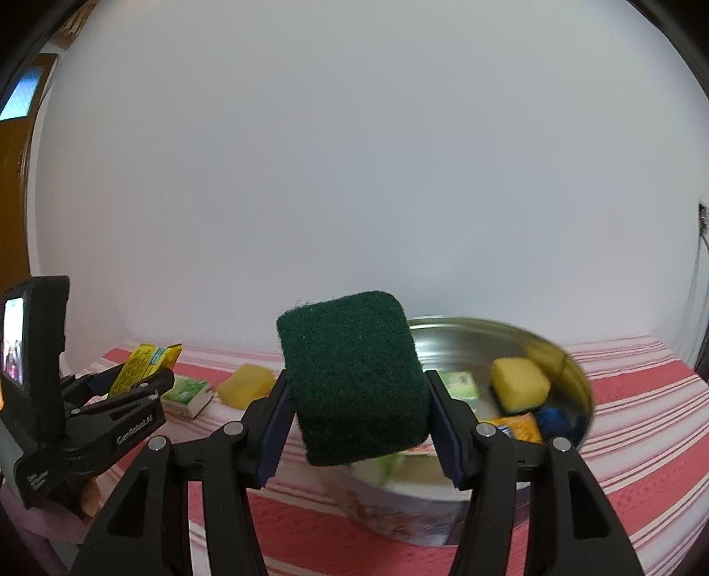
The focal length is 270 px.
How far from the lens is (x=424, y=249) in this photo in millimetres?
346

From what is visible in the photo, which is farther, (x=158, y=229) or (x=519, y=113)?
(x=158, y=229)

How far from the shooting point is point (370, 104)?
275 millimetres

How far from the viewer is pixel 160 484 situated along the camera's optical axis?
4.6 centimetres

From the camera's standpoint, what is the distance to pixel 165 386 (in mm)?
163

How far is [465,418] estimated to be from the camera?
8.1 cm

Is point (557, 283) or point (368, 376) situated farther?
point (557, 283)

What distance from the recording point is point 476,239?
328 millimetres

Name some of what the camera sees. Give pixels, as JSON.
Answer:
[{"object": "wooden door", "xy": [13, 186]}]

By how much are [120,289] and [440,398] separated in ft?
2.282

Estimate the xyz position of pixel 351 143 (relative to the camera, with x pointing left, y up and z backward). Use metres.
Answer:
(0.005, 0.200, -0.302)

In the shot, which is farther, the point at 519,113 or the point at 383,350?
the point at 519,113

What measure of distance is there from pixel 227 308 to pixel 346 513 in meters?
0.367

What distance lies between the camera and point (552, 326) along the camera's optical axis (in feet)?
1.143

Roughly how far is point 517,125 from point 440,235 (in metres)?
0.193

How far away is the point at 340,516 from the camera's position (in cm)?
17.2

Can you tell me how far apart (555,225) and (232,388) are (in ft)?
1.549

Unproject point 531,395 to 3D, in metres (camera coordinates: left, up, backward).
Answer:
(-0.184, -0.095, -0.233)
